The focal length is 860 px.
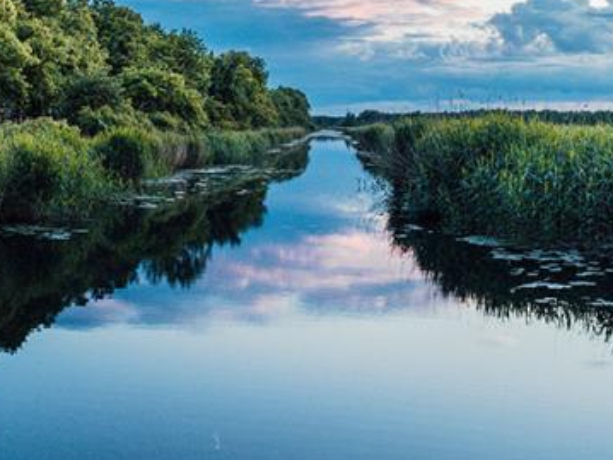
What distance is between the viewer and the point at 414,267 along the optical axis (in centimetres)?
1596

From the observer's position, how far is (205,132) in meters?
50.8

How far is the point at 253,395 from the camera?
8020 millimetres

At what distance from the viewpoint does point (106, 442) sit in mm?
6623

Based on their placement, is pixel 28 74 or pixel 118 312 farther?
pixel 28 74

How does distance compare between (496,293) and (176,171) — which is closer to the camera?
(496,293)

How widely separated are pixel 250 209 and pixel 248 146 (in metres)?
28.6

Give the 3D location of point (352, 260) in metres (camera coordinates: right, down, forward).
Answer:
(0.89, 0.58, 16.99)

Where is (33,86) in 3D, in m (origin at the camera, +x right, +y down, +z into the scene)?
(-14.61, -7.66, 44.45)

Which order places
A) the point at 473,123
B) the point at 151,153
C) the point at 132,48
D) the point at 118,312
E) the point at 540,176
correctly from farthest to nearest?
the point at 132,48, the point at 151,153, the point at 473,123, the point at 540,176, the point at 118,312

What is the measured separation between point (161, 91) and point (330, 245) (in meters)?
30.9

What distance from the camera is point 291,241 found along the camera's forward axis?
63.9 feet

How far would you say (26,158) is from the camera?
19.1m

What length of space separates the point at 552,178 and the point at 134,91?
3396 cm

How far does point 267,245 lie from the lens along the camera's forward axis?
18.8 m

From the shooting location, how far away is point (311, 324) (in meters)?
11.3

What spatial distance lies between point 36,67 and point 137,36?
83.3 feet

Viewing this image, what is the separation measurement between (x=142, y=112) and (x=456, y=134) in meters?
26.0

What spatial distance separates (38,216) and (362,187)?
18.9 m

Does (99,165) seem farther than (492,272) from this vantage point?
Yes

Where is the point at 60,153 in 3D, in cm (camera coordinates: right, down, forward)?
(-581, -181, 1980)

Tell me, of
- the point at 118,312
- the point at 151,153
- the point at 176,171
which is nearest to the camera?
the point at 118,312

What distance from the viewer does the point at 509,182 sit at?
58.2 ft
